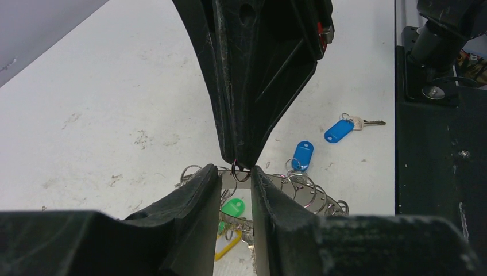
Question: Horizontal alignment with the blue tag at (340, 129) requires moving which way, left or right?
Answer: Going by the photo, right.

Question: Say whether the arm needs to shift left or right to align with the yellow tag at (225, 244).
Answer: Left!

Question: Fingertips to the green-tagged key at (234, 208), what's the distance?
Answer: The green-tagged key at (234, 208) is 15.9 centimeters away.

Question: Along the approach vector, what's the offset from the TCP to the blue tag at (340, 129)?
Answer: The blue tag at (340, 129): 15.4 centimeters.

Question: What's the distance from my viewpoint to the yellow tag at (225, 244)?
Answer: Approximately 27.6 centimeters.

